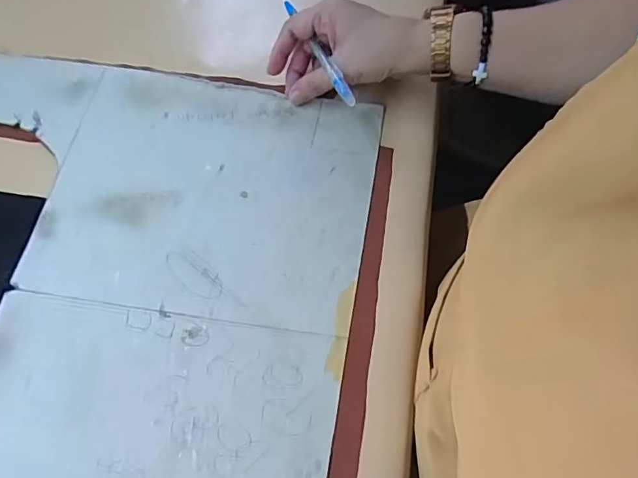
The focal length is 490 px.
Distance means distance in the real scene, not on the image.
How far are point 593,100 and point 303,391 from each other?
0.850 feet

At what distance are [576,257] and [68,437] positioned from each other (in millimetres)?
339

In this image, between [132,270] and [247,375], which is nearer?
[247,375]

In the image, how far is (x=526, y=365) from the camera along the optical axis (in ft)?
0.62

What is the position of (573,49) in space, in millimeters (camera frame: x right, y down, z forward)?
(200, -147, 381)

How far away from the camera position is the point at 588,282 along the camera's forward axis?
0.17 metres

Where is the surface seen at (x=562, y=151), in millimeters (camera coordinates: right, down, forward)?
(95, -34, 187)

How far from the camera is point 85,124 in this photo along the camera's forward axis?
0.45 meters

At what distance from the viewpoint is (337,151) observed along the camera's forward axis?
43.5 centimetres

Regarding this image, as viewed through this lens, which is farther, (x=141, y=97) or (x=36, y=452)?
(x=141, y=97)

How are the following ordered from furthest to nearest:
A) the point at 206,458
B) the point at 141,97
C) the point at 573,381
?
the point at 141,97
the point at 206,458
the point at 573,381

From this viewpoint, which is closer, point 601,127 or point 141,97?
point 601,127

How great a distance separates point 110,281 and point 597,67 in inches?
16.42

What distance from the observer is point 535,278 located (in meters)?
0.19

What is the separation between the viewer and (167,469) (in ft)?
1.09

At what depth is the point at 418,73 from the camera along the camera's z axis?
0.43 m

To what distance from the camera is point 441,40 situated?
0.40 meters

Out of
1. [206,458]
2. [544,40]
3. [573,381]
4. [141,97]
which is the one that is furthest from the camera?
[141,97]

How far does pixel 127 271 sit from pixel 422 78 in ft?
0.97

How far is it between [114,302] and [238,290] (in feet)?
0.30

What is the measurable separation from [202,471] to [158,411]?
53 millimetres

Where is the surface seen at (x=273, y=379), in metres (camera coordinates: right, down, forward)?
(-0.032, 0.103, 0.354)

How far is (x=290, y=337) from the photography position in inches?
14.45
